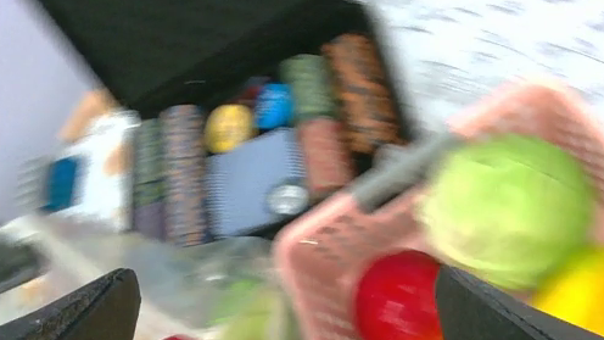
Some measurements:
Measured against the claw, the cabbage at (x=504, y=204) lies right.
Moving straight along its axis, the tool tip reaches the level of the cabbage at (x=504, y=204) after 0.107 metres.
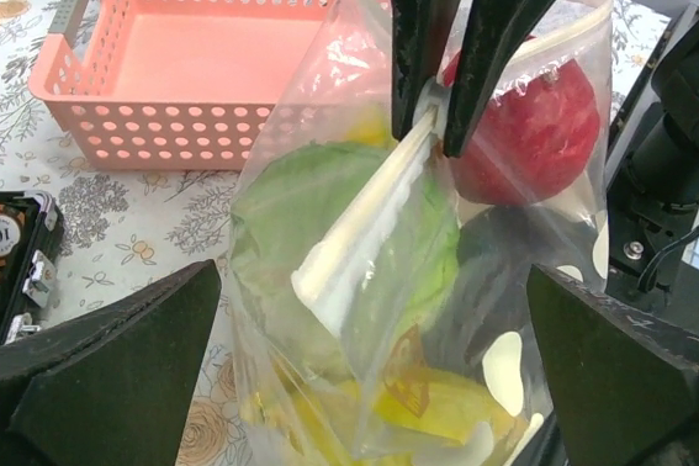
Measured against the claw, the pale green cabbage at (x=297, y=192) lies left.
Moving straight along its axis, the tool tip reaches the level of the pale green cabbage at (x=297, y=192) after 0.044 metres.
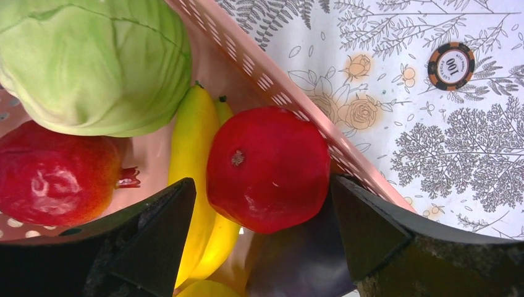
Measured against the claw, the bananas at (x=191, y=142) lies left.
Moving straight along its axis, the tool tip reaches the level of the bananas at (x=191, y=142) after 0.027 metres.
